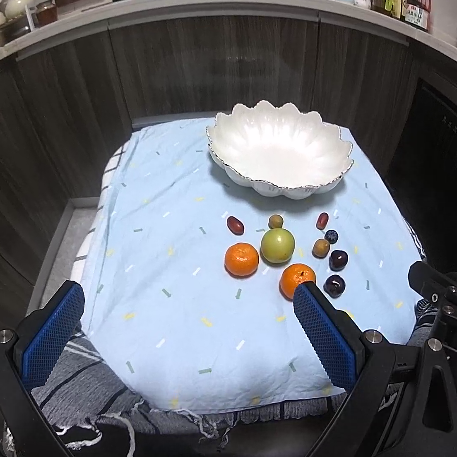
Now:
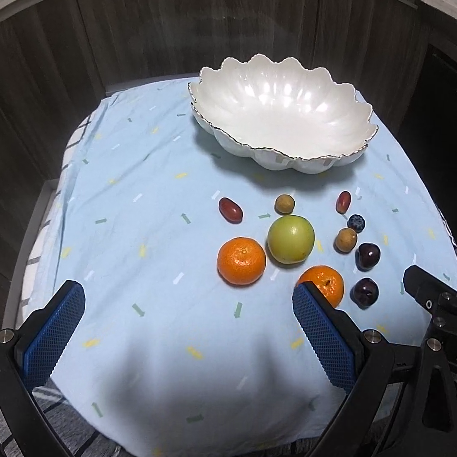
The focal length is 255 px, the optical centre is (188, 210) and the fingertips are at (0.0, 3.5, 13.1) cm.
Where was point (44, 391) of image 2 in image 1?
[88, 352]
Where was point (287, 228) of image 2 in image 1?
[274, 237]
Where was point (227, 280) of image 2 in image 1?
[230, 272]
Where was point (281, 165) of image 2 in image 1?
[273, 193]
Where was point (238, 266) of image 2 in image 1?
[239, 261]
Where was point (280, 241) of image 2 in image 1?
[268, 246]
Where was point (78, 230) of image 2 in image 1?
[120, 236]
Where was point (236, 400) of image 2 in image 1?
[236, 357]
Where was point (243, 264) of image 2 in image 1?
[242, 260]
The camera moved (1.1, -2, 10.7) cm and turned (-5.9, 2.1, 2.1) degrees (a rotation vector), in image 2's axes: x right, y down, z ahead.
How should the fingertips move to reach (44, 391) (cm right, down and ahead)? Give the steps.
Same point in image 1: (88, 352)
Lens distortion: too large to triangulate
Depth ≈ 16.5 cm
Right of the camera ≈ -13.4 cm
Down from the camera ≈ 17.0 cm
From the fingertips = (right, down, depth) − fingertips = (-13.4, 17.0, 16.5) − (0.0, 3.5, 13.1) = (-13.4, 13.5, 3.4) cm
Would closing now pinch that exact spot? no
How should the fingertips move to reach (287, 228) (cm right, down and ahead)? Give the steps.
Same point in image 1: (274, 237)
Lens distortion: small
With the camera's turn undone = (274, 237) rotated by (5.9, -2.1, -2.1) degrees = (264, 208)
Disparity in x = 264 − 287 = -23 px
Pixels from centre = 264 − 188 = 76 px
Depth = (focal length × move right − pixels from centre × move ahead) ÷ disparity = (255 × 1.1 − 76 × 10.7) ÷ (-23) = (280.5 − 813.2) ÷ (-23) = -532.7 ÷ (-23) = 23.2 cm
Right of the camera ≈ 9.6 cm
Down from the camera ≈ 1.7 cm
From the fingertips = (right, down, depth) − fingertips = (9.6, 1.7, 23.2) − (0.0, 3.5, 13.1) = (9.6, -1.8, 10.1) cm
Would closing now pinch that exact spot? no
